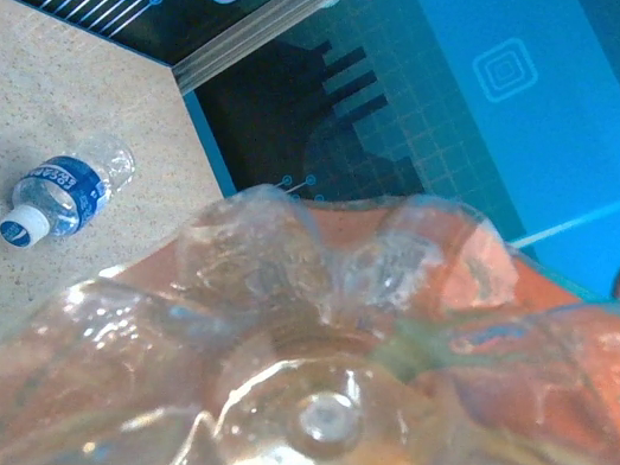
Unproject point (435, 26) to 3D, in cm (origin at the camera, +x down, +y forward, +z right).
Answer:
(-31.3, 69.5, 19.2)

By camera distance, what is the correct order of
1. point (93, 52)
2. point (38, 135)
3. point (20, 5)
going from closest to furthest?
point (38, 135) → point (20, 5) → point (93, 52)

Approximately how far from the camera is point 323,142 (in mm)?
773

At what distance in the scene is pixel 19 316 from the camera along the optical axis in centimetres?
38.5

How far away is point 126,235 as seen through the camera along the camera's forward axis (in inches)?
21.00

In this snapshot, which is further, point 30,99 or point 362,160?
point 362,160

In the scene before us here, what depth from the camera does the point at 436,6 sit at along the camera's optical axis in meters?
0.69

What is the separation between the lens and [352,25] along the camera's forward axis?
0.74 meters

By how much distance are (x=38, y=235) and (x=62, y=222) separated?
0.03 meters

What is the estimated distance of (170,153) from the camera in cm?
68.4

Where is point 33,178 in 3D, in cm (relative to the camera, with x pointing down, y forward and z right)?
(-4.6, 40.0, -23.5)

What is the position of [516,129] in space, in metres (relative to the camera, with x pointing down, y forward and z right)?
(-0.151, 0.667, 0.304)

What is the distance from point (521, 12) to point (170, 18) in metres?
0.52

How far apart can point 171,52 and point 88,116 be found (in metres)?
0.28

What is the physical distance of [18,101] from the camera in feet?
1.57

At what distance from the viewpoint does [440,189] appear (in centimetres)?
71.2

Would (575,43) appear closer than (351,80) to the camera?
Yes

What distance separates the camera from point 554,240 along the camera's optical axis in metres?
0.66

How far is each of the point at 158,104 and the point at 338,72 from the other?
0.29 m

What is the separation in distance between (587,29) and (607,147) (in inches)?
6.56

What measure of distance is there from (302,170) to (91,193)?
414 millimetres

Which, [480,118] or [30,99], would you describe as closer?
[30,99]

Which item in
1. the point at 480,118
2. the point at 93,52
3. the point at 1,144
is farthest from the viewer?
the point at 480,118
